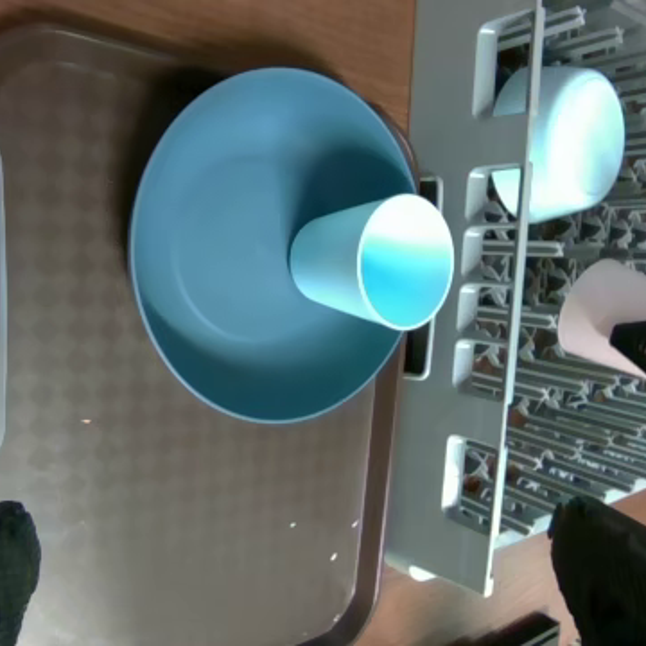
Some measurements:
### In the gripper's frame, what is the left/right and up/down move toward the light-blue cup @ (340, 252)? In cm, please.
right 2.9 cm, then down 3.6 cm

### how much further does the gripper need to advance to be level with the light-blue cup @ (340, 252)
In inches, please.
9.6 in

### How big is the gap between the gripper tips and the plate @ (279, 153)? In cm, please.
31.3 cm

